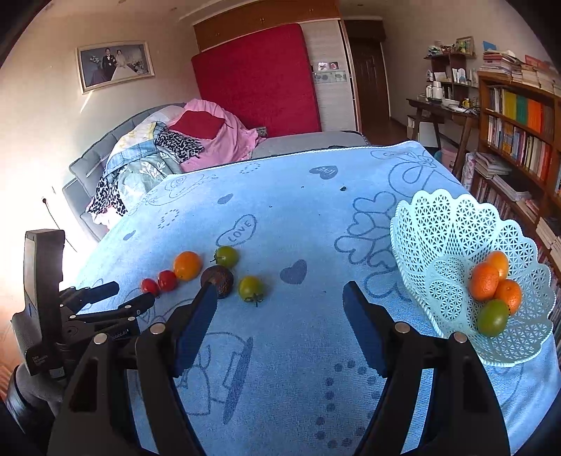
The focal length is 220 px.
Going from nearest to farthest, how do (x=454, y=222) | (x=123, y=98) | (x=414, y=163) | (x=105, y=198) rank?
(x=454, y=222) < (x=414, y=163) < (x=105, y=198) < (x=123, y=98)

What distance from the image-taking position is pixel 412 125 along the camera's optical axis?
2.195 meters

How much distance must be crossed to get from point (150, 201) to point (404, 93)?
14.576 feet

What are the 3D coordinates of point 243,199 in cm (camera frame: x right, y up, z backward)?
(-6.6, 5.9, -41.1)

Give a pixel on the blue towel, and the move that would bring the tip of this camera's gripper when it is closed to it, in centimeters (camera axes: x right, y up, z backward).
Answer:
(298, 351), offset (1.7, -7.1, -4.0)

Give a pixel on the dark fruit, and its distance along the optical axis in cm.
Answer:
(221, 277), 22.8 cm

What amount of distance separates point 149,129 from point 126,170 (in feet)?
1.747

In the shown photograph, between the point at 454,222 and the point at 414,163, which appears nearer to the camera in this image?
the point at 454,222

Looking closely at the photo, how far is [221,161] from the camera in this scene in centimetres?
147.4

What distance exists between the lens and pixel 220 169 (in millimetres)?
591

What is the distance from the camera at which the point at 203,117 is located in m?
1.723

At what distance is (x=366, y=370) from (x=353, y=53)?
18.817 ft

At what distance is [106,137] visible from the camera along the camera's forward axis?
1.301 metres

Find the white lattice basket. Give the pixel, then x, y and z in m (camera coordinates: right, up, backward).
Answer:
[438,210], at (0.194, 0.023, -0.207)

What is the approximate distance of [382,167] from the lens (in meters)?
0.391

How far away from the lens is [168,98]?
2.201 metres

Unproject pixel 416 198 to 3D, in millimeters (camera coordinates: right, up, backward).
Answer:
(151, 35, -200)

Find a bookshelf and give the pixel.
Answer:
(519, 133)

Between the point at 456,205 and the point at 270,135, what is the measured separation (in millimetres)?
3097

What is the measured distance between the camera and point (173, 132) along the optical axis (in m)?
1.410

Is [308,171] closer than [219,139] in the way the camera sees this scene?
Yes
